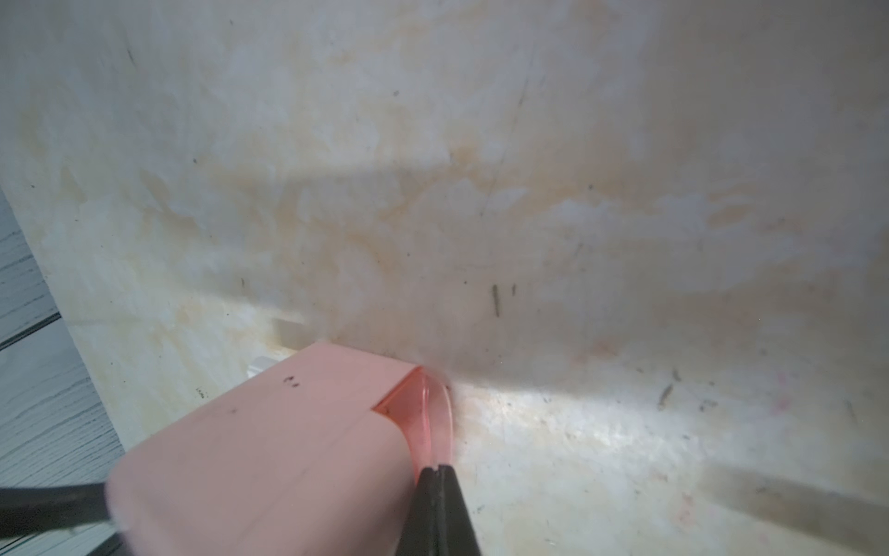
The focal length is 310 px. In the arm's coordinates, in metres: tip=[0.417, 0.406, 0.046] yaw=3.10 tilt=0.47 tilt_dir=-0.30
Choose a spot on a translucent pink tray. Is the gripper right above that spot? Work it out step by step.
Translucent pink tray: pixel (422, 419)
Spot straight below the gripper: (470, 415)
Error right in the picture ≈ -0.017 m
Error up in the picture ≈ -0.005 m
Picture right, in the arm's axes = (cos(yaw), sin(yaw)) = (cos(3.10), sin(3.10)) = (-0.999, 0.042)
Picture up, in the arm's axes = (-sin(yaw), cos(yaw)) = (-0.042, -0.999)
Move = error right * picture right + error up * picture up = -0.017 * (-0.999, 0.042) + (-0.005) * (-0.042, -0.999) = (0.017, 0.004) m
Target = tip + move = (0.417, 0.406) + (0.017, 0.004) = (0.434, 0.410) m
Distance to move = sqrt(0.017^2 + 0.004^2) = 0.017 m
Lined up (within 0.02 m)? 0.017 < 0.02, so yes
